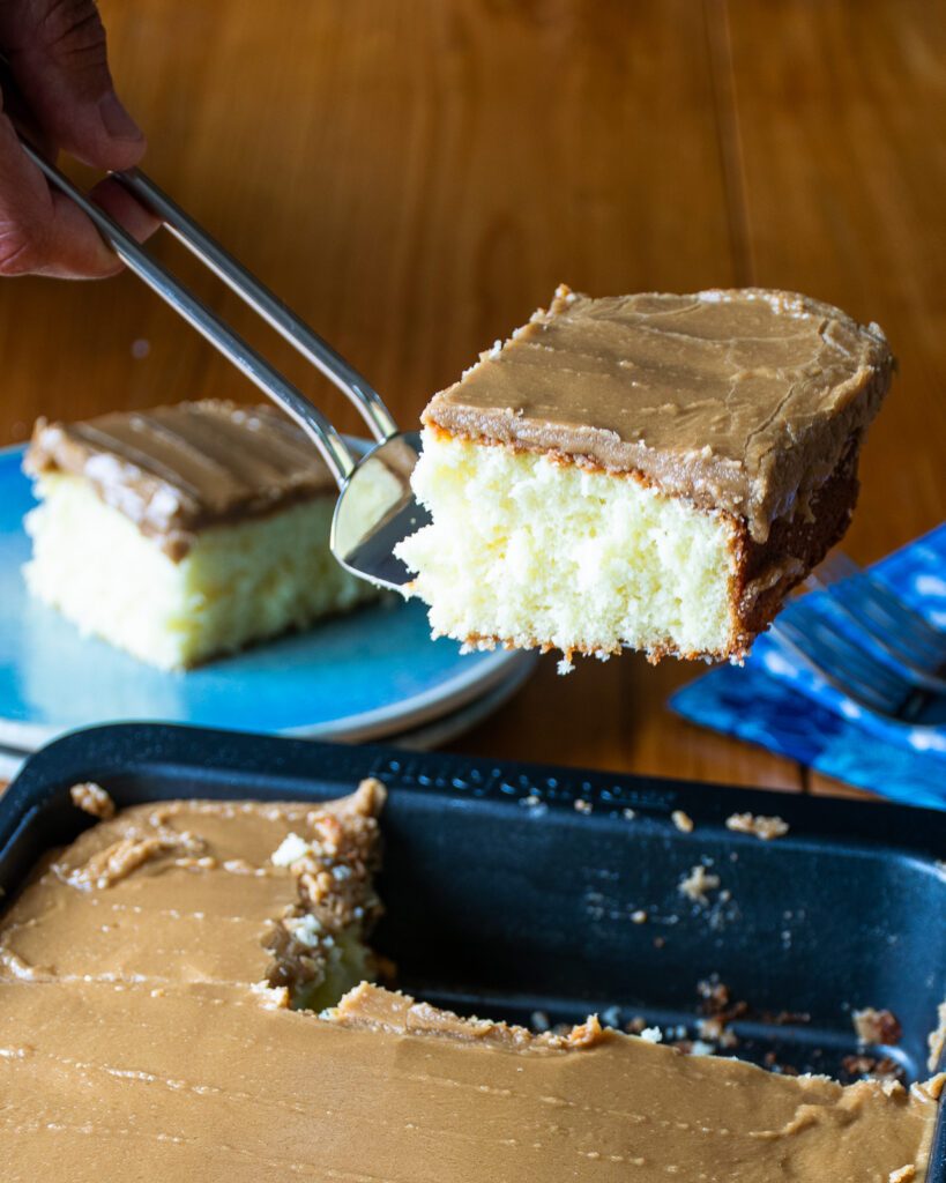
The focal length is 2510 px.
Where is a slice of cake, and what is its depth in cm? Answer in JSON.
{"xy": [642, 471], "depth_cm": 37.9}
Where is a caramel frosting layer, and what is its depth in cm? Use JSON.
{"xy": [684, 392], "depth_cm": 38.9}
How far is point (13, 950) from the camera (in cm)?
42.2
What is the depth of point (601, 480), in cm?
38.6
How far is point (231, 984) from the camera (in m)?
0.41
